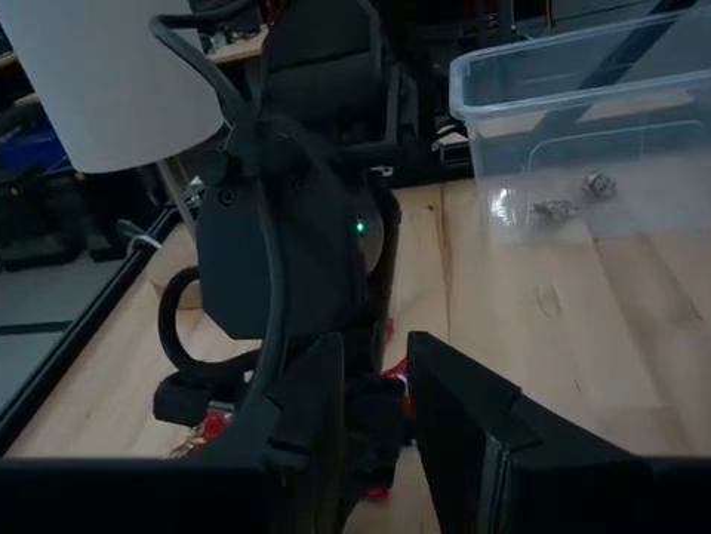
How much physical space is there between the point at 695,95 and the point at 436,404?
407 mm

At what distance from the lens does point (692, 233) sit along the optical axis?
451 mm

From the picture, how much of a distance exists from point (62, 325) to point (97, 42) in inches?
83.98

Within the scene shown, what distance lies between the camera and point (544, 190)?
1.472 feet

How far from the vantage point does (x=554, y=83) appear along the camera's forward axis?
1.806 feet

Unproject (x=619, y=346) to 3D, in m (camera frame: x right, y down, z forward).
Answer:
(0.195, 0.059, 0.366)

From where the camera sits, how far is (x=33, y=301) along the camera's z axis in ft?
7.716

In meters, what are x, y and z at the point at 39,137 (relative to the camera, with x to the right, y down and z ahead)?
(-1.955, -0.802, 2.827)

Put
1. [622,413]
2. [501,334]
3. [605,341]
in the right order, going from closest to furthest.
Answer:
[622,413] → [605,341] → [501,334]

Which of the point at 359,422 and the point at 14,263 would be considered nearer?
the point at 359,422

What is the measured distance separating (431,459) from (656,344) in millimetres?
341

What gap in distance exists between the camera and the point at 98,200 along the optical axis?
233.0 cm

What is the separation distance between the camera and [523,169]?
435 millimetres

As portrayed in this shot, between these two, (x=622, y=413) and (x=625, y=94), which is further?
(x=625, y=94)

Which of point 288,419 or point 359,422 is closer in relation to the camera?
point 288,419

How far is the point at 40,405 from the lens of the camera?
1.448 feet

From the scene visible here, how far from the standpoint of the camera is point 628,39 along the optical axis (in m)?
0.518

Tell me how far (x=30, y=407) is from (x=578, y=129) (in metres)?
0.550

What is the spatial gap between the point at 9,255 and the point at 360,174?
3162 millimetres

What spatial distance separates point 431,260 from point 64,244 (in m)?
2.691

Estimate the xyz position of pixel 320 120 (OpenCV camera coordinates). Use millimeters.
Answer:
(-17, -70, 231)

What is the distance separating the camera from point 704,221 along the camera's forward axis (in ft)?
1.471

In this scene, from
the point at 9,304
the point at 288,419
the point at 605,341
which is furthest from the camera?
the point at 9,304
